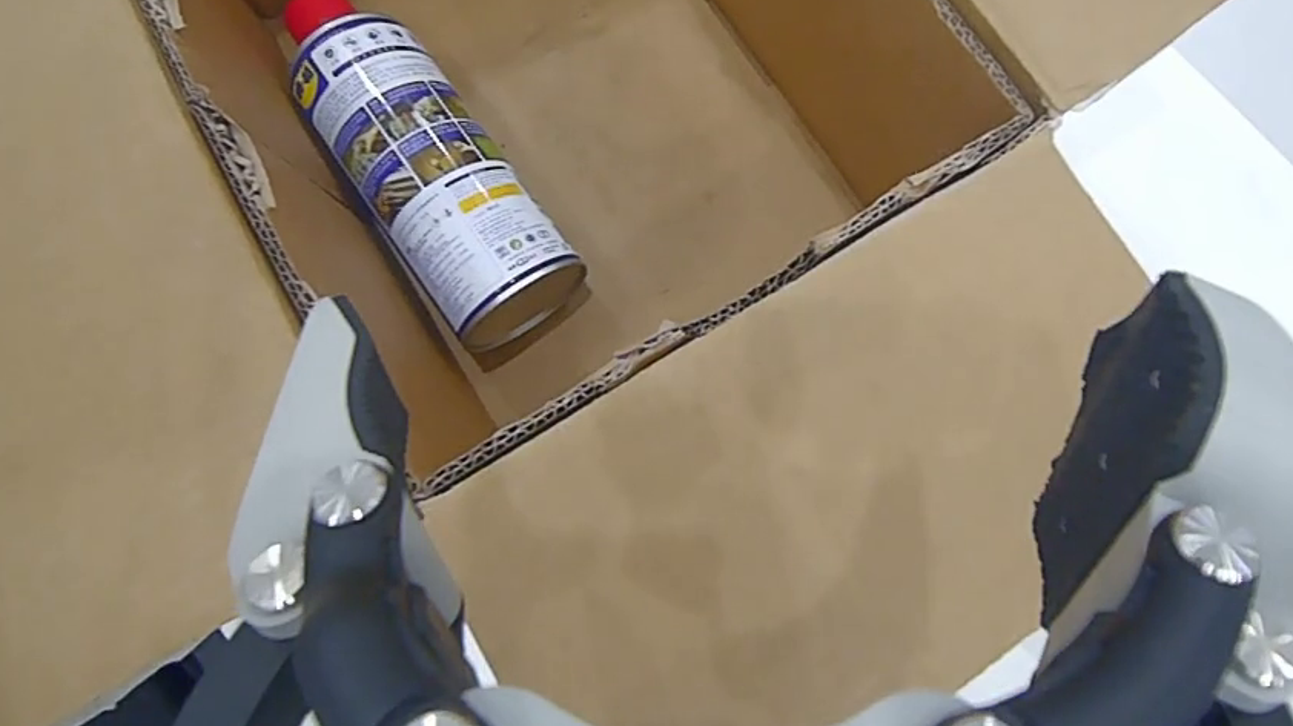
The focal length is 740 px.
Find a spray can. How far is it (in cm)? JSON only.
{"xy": [438, 158], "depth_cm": 31.9}
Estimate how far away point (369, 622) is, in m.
0.072
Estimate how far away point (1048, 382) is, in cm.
21.8
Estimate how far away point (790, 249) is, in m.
0.387
